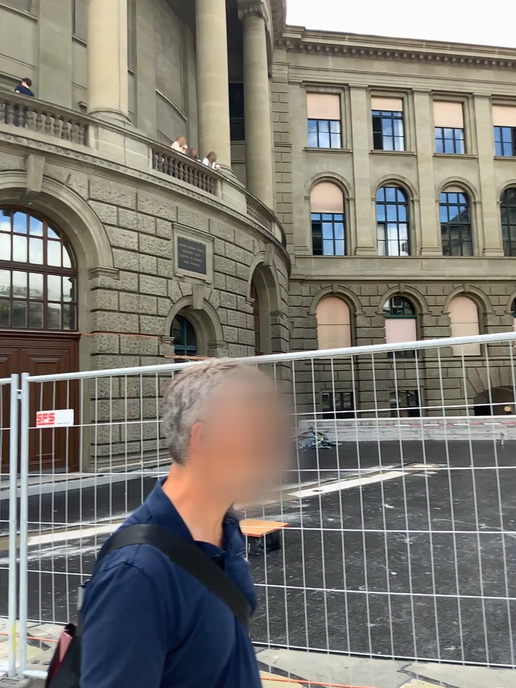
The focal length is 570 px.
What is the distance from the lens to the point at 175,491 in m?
1.09

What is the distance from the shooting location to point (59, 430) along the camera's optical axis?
3531 mm

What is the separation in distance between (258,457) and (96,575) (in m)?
0.35

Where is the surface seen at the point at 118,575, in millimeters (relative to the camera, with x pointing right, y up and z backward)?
(-227, -376, -922)

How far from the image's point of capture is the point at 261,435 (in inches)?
44.4

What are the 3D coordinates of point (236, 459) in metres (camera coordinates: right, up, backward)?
(-0.04, -0.22, -1.09)

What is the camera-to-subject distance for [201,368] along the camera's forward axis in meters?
1.12

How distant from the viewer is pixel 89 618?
907 mm

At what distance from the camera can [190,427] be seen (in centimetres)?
108

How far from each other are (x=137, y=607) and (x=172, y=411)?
344mm

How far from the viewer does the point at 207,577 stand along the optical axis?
3.65 ft

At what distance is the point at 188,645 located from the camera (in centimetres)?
99

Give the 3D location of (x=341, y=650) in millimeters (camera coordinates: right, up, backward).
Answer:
(539, -2020, -3748)

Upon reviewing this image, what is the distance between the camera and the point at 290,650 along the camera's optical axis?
3.86 meters
